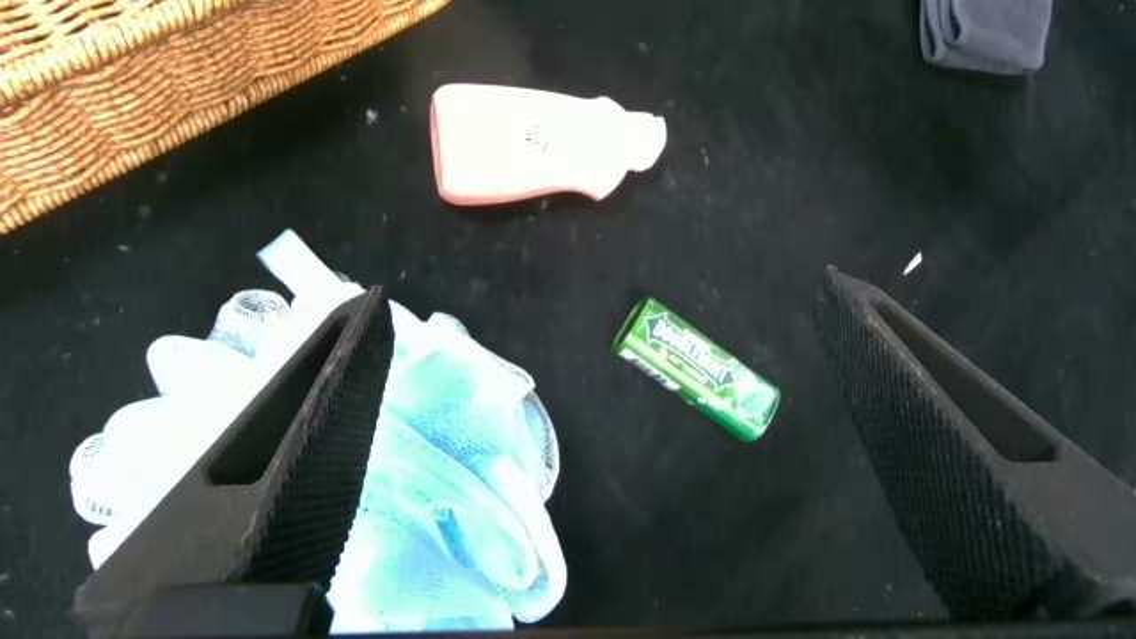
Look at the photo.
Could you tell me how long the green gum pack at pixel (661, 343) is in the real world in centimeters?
8.3 cm

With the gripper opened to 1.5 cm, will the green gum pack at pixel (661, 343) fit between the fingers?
No

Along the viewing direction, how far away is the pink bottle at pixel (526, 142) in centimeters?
25.6 cm

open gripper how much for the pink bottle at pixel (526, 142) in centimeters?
4.6 cm

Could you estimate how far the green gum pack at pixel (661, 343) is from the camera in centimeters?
26.4 cm

